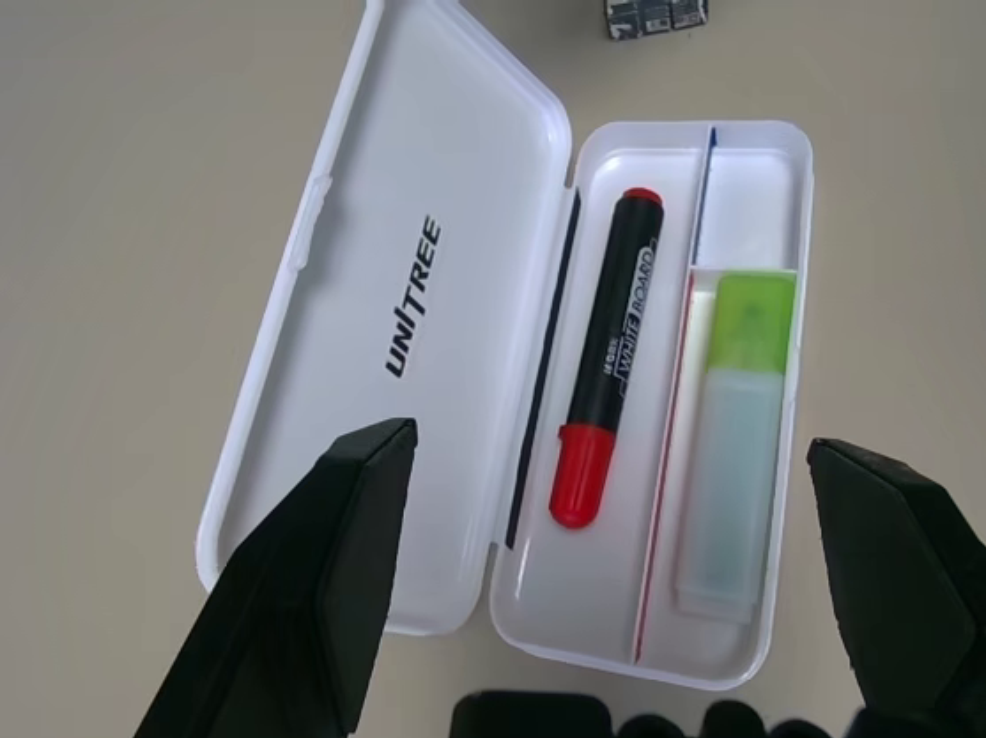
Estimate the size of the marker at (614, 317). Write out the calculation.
True size ≈ 12.6 cm
Opposite edges: (566, 525), (645, 188)
Apparent size = √((645 - 566)² + (525 - 188)²) = 346 px
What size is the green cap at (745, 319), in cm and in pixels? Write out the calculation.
True size ≈ 2.6 cm
Opposite edges: (713, 316), (791, 324)
Apparent size = √((791 - 713)² + (324 - 316)²) = 78 px
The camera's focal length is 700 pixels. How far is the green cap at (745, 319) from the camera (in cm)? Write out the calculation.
Distance = focal length × true size / apparent size = 700 × 2.6 / 78 = 23.3 cm
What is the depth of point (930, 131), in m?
0.252
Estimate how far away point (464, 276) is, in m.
0.235
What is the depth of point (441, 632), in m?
0.219
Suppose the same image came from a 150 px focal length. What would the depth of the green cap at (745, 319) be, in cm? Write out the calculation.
Distance = focal length × true size / apparent size = 150 × 2.6 / 78 = 5.0 cm
